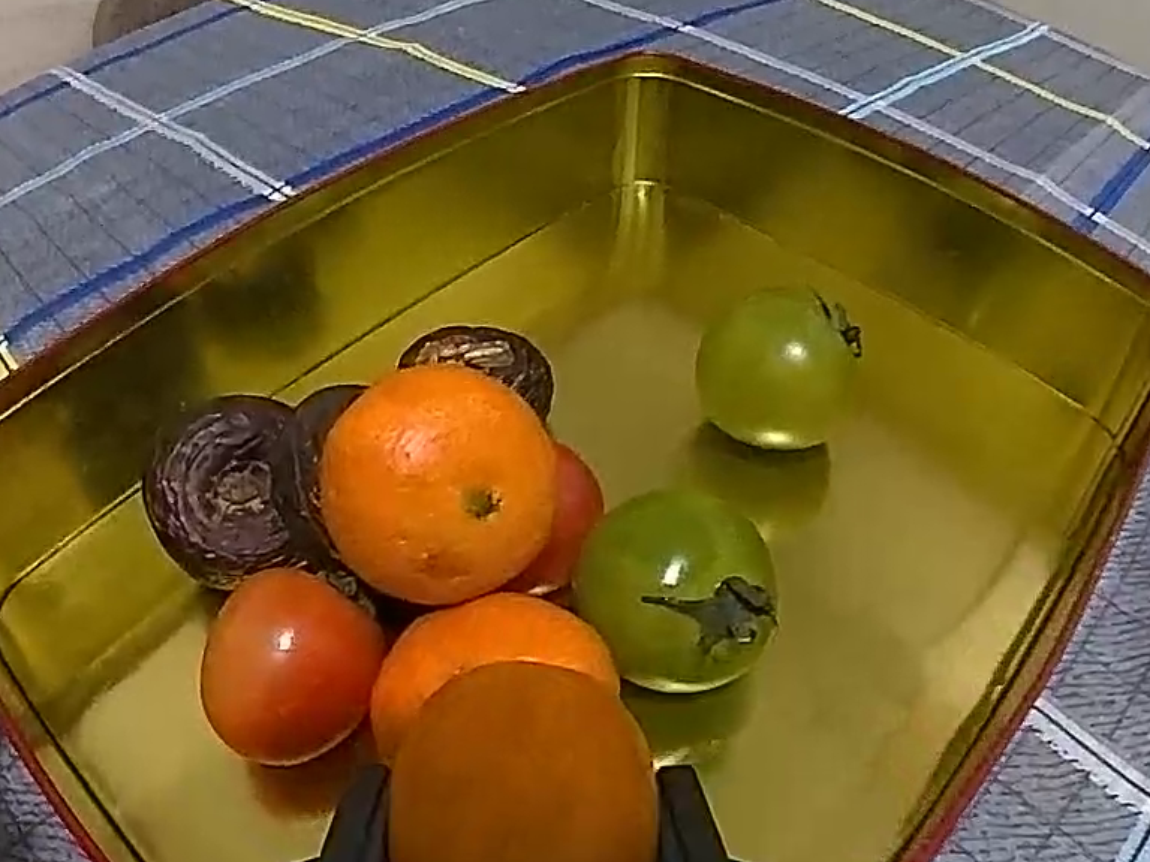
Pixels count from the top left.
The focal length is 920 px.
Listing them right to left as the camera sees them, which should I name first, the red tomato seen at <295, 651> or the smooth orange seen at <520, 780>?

The smooth orange.

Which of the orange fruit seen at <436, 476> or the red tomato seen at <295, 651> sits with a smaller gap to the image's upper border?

The orange fruit.

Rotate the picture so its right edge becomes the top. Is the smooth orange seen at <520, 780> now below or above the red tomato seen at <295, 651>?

Above.

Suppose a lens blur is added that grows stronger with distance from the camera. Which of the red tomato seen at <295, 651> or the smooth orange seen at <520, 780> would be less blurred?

The smooth orange.

